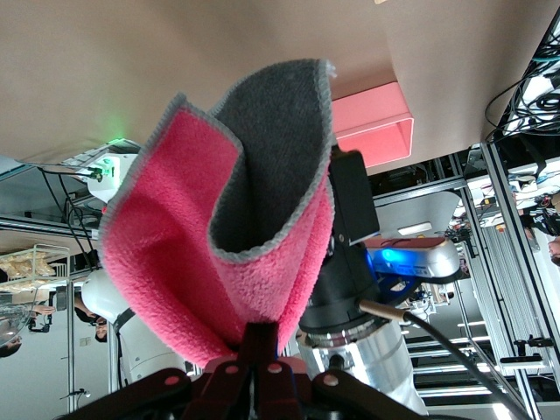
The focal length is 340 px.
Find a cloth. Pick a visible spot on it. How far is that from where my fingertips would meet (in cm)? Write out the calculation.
Where the fingertips would meet: at (261, 342), depth ~ 16.4 cm
Cloth: at (216, 227), depth ~ 15.2 cm
Forward = object depth - fingertip depth = 15.2 - 16.4 = -1.2 cm
Right of the fingertips ~ -1.9 cm
Down from the fingertips ~ -5.6 cm
Total distance = sqrt(forward**2 + right**2 + down**2) = sqrt((-1.2)**2 + (-1.9)**2 + (-5.6)**2) = 6.0 cm
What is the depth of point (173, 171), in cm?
16.7
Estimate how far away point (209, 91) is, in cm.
70.0
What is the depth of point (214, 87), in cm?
68.7
